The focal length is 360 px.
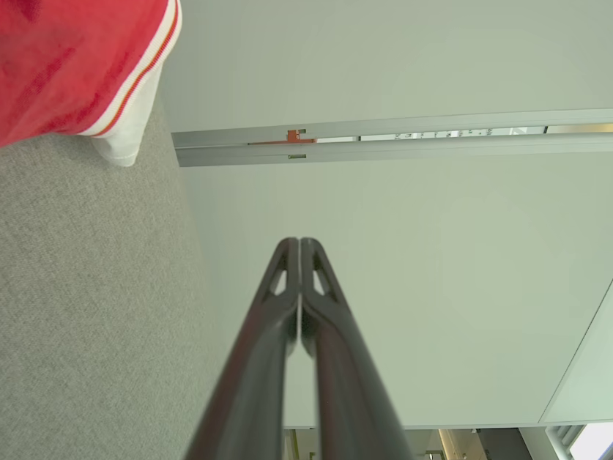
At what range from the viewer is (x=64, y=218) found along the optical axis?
19.6 centimetres

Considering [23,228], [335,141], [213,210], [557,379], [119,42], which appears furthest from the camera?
[557,379]

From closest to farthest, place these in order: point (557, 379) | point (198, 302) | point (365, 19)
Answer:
point (198, 302) < point (365, 19) < point (557, 379)

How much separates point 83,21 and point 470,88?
2.188 feet

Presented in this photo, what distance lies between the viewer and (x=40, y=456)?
17.5 cm

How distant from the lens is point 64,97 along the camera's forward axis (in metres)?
0.133

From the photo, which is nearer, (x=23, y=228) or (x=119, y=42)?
(x=119, y=42)

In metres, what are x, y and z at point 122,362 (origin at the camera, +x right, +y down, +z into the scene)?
(-0.133, 0.096, 0.250)

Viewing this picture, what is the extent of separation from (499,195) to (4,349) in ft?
2.653

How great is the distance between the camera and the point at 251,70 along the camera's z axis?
24.66 inches

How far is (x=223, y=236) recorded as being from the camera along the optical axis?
0.800 m

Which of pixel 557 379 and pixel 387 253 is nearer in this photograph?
pixel 387 253

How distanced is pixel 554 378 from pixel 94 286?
1.214 metres

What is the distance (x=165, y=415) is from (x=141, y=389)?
2.21 inches

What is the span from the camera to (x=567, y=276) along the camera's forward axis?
0.853m

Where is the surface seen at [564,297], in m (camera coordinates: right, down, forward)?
(0.623, 0.164, 0.885)

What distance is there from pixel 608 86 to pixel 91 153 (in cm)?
81.7

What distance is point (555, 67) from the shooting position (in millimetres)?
626

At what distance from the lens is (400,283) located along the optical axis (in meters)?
0.864

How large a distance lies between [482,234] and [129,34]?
799 mm

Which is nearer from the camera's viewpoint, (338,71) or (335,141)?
(338,71)

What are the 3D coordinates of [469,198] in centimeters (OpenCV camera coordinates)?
(33.4, -6.6, 75.2)

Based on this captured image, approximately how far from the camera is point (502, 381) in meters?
1.045
